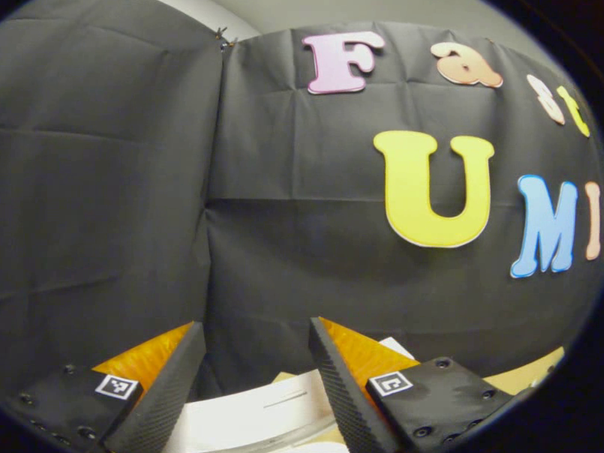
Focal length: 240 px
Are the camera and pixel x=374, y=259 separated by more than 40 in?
No.
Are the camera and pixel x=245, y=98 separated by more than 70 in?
No.
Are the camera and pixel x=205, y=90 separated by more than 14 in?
Yes.
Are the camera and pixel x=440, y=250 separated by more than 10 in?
Yes.
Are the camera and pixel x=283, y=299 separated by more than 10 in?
Yes.
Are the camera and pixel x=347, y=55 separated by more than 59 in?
No.
